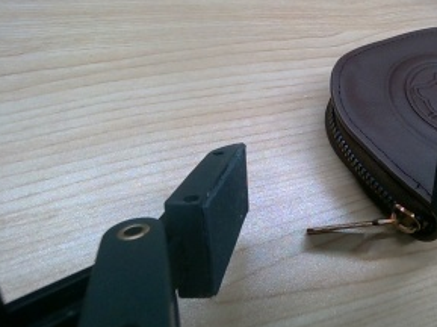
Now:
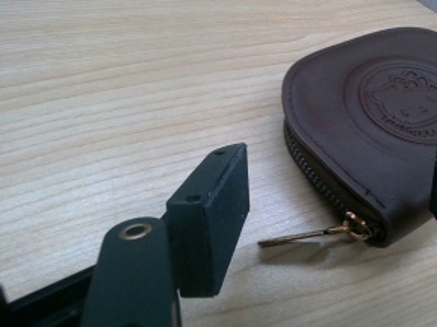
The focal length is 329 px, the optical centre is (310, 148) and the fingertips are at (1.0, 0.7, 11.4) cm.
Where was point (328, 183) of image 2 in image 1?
[377, 176]
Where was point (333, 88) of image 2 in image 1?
[379, 83]
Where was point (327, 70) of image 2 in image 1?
[373, 65]
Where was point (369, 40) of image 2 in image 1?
[412, 37]
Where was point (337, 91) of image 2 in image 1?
[384, 86]
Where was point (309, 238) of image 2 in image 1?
[353, 228]
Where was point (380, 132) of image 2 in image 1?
[427, 128]
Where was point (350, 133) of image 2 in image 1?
[398, 128]
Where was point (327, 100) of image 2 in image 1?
[374, 94]
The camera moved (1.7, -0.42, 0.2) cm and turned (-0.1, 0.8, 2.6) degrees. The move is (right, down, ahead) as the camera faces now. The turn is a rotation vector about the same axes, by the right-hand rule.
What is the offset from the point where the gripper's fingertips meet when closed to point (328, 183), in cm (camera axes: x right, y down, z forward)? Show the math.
Same point in image 1: (377, 176)
Lens distortion: small
With the camera's turn undone = (377, 176) rotated by (0.1, -0.8, -2.6) degrees = (373, 172)
Disparity in x = 373 - 328 = 45 px
Pixels from centre = 373 - 310 = 63 px
Depth = (focal length * move right - pixels from centre * move ahead) / disparity = (329 * 1.7 - 63 * 0.2) / 45 = (559.3 - 12.6) / 45 = 546.7 / 45 = 12.1 cm
Right of the camera = (x - centre x) * depth / focal length = (328 - 310) * 12.1 / 329 = 0.7 cm
Down from the camera = (y - centre y) * depth / focal length = (183 - 148) * 12.1 / 329 = 1.3 cm
Offset = (right, down, depth) - fingertips = (0.7, 1.3, 12.1) - (1.0, 0.7, 11.4) = (-0.3, 0.6, 0.7) cm
Would closing now pinch that exact spot? maybe
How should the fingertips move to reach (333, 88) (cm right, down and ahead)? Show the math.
Same point in image 1: (379, 83)
Lens distortion: small
With the camera's turn undone = (379, 83) rotated by (0.1, -0.8, -2.6) degrees = (371, 80)
Disparity in x = 371 - 333 = 38 px
Pixels from centre = 371 - 310 = 61 px
Depth = (focal length * move right - pixels from centre * move ahead) / disparity = (329 * 1.7 - 61 * 0.2) / 38 = (559.3 - 12.2) / 38 = 547.1 / 38 = 14.4 cm
Right of the camera = (x - centre x) * depth / focal length = (333 - 310) * 14.4 / 329 = 1.0 cm
Down from the camera = (y - centre y) * depth / focal length = (88 - 148) * 14.4 / 329 = -2.6 cm
Offset = (right, down, depth) - fingertips = (1.0, -2.6, 14.4) - (1.0, 0.7, 11.4) = (0.0, -3.3, 3.0) cm
Would closing now pinch that exact spot? no
